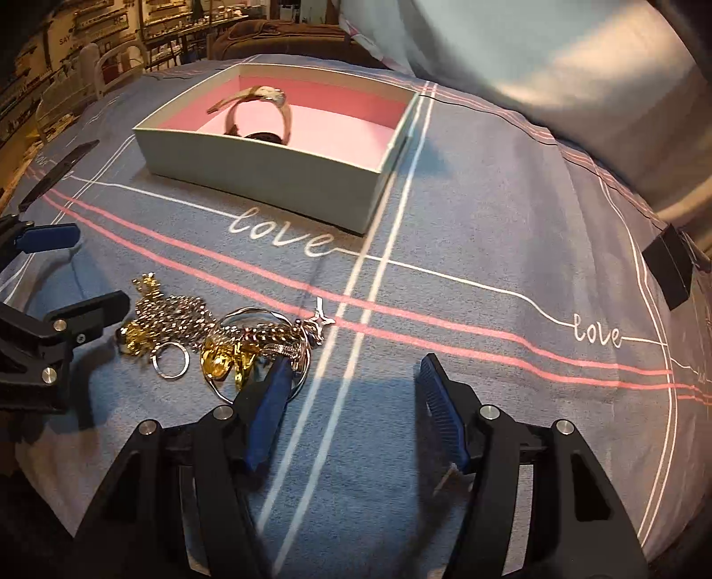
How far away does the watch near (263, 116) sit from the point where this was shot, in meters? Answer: 0.228 meters
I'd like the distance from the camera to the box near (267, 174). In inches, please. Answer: 5.8 inches
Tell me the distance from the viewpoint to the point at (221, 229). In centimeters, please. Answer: 15.5 centimeters
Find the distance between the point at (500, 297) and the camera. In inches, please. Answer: 6.2 inches
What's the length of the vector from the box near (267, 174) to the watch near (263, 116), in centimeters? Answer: 13.9 centimeters
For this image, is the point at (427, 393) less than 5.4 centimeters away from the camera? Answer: no
